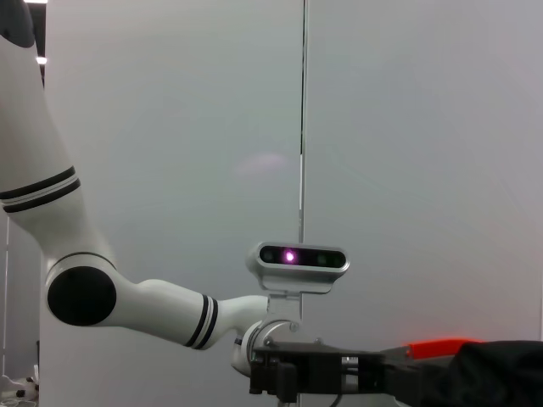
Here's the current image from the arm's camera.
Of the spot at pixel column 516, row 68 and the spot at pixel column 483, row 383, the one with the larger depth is the spot at pixel column 516, row 68.
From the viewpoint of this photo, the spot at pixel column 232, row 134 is 0.769 m away.
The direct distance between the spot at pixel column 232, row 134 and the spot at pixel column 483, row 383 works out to 0.466 m.
